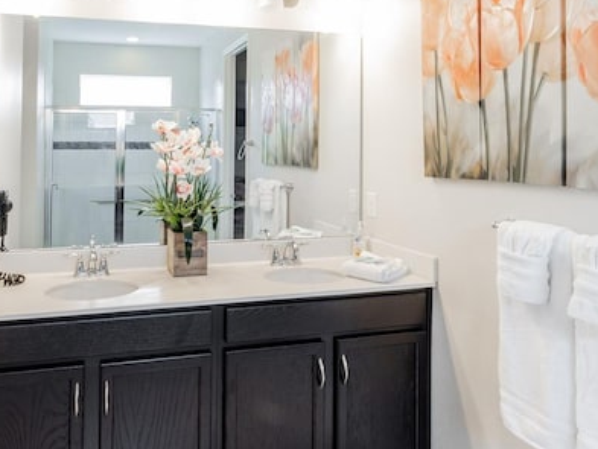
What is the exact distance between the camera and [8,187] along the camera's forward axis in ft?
7.65

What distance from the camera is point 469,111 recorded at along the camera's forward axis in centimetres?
201

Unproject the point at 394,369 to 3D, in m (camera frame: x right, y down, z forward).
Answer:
(0.38, 0.57, 2.27)

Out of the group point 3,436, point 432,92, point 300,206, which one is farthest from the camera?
point 300,206

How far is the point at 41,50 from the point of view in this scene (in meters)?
2.40

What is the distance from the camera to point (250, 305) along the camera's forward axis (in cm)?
206

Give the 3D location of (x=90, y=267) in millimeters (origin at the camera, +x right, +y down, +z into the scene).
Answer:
(-879, 180, 2387)

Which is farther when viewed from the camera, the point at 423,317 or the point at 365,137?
the point at 365,137

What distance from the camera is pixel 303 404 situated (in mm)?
2139

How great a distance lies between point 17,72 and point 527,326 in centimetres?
216

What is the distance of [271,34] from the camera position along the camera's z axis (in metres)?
2.72

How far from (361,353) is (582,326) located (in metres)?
0.91

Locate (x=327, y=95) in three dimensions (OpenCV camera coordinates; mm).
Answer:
(136, -621, 2799)

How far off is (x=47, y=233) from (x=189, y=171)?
0.65 metres

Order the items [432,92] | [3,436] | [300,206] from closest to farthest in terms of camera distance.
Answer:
[3,436]
[432,92]
[300,206]

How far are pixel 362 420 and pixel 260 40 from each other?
1740 mm

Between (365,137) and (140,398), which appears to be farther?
(365,137)

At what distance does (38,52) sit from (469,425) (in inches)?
88.9

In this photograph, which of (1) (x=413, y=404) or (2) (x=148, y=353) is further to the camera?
(1) (x=413, y=404)

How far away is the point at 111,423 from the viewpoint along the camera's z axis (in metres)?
1.89

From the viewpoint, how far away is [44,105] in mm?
2409

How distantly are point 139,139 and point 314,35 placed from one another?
97 centimetres

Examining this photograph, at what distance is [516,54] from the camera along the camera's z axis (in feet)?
5.91
